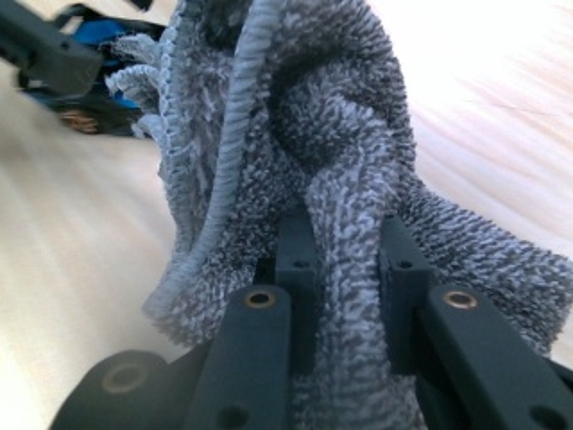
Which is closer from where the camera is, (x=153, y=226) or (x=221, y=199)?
(x=221, y=199)

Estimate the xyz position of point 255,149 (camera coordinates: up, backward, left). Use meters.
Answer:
(0.015, -0.090, 0.007)

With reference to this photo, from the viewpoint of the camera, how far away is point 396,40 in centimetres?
22.7

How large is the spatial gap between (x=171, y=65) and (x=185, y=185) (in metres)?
0.027

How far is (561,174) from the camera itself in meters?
0.173

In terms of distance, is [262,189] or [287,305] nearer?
[287,305]

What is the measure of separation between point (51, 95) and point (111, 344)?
0.412 feet

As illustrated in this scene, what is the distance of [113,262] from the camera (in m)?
0.175

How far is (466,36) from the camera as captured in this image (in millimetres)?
223

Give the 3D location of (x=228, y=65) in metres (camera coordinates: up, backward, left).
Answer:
(0.035, -0.091, 0.013)

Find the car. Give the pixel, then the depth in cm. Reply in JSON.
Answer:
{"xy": [99, 31], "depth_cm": 21.4}

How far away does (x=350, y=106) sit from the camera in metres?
0.090

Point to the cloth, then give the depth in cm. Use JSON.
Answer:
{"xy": [319, 115], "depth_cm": 9.0}

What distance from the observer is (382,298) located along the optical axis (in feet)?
0.249

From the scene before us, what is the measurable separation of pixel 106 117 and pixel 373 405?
18.9 cm

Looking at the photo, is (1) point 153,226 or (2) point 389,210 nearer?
(2) point 389,210

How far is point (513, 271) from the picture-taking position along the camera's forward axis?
0.088 meters

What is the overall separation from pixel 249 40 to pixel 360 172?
37 millimetres

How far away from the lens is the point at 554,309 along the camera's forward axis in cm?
8.6
